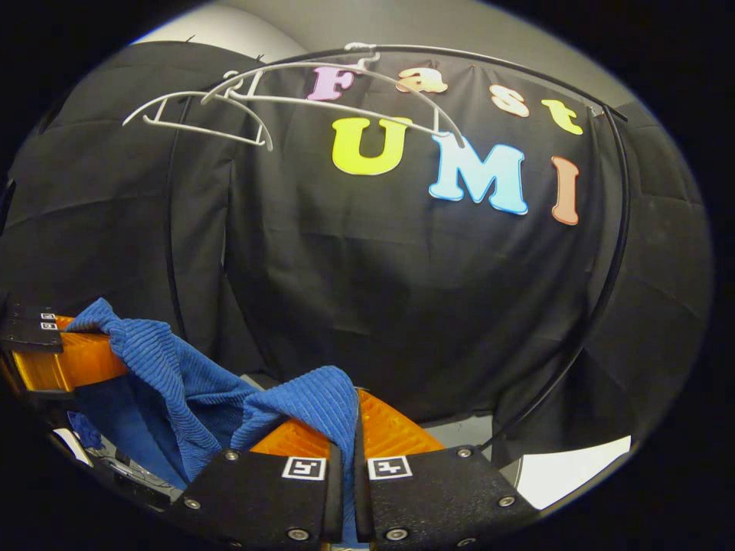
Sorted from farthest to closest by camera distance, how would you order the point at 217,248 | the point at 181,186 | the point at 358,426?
the point at 217,248, the point at 181,186, the point at 358,426

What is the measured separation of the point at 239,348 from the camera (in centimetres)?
96.4

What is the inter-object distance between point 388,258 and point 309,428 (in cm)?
75.0

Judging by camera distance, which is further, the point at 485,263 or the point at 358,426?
the point at 485,263

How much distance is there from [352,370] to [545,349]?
0.821 meters

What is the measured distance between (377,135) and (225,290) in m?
0.965

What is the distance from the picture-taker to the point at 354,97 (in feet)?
2.528

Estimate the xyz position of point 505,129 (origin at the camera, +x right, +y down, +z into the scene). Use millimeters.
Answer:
(550, -637, 669)

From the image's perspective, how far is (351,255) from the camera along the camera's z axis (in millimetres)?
842

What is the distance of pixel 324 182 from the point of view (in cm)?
83.9

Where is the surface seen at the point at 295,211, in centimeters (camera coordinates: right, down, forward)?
(-27.1, -27.8, 87.1)

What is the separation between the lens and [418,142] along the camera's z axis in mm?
756

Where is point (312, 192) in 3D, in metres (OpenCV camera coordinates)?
(-0.200, -0.354, 0.850)

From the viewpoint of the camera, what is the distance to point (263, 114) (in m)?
0.812

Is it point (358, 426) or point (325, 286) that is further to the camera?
point (325, 286)

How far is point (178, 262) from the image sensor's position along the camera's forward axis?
0.729m

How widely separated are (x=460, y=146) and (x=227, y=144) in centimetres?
98.5

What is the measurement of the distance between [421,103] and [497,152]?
14.55 inches

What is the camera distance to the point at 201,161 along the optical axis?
0.717 meters

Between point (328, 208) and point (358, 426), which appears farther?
point (328, 208)

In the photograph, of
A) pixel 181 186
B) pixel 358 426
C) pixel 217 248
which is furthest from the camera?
pixel 217 248

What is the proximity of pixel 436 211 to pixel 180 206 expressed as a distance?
3.085 ft

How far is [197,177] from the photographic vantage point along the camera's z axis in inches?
28.55
